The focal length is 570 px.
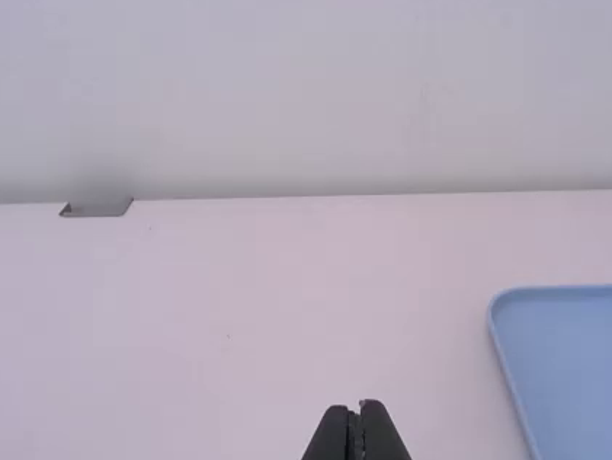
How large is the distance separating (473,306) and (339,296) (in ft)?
0.335

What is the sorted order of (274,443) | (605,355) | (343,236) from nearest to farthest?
1. (274,443)
2. (605,355)
3. (343,236)

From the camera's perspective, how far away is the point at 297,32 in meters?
0.518

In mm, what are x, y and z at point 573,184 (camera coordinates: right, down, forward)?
(282, -48, 579)

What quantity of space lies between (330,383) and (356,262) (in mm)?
135

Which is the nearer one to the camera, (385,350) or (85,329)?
(385,350)

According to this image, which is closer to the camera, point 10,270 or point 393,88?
point 10,270

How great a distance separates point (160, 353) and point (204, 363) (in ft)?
0.110

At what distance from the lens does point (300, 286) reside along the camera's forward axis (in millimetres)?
456

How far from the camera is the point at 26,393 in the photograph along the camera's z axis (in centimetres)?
37.6

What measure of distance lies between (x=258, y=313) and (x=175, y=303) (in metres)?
0.066

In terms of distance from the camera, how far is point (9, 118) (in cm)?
58.7

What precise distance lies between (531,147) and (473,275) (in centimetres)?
18.5

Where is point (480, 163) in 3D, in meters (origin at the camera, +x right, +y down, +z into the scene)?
(0.180, -0.068, 0.574)

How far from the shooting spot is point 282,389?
36.6cm

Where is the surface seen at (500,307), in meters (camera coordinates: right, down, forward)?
(0.143, 0.057, 0.408)

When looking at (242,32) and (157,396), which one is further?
(242,32)

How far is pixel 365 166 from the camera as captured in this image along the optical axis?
23.03 inches

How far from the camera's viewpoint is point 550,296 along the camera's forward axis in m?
0.416

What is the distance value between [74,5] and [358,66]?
0.260 metres

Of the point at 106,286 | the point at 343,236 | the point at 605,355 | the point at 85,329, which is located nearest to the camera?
the point at 605,355

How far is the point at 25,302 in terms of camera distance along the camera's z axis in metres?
0.456

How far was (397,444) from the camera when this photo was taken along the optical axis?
0.247 feet
